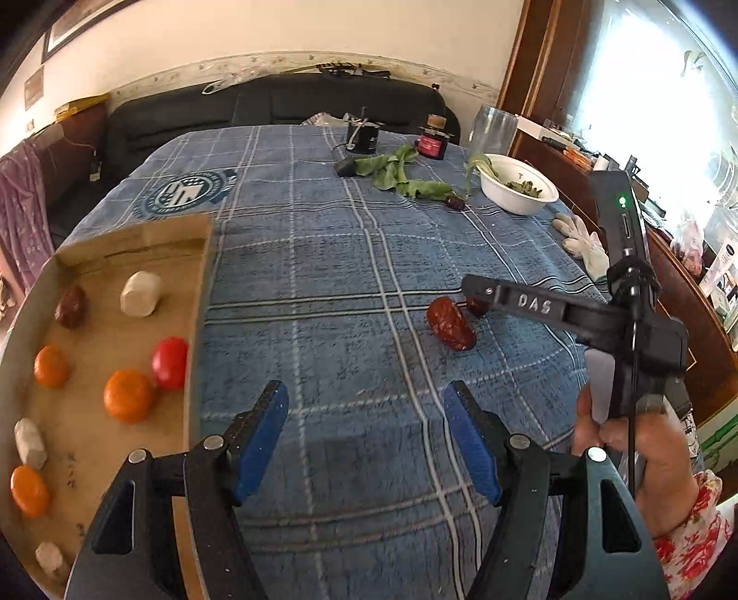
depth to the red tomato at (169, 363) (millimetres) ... 131
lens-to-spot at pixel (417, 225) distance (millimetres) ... 302
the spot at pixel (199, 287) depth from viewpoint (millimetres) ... 157
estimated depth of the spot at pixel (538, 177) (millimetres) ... 397
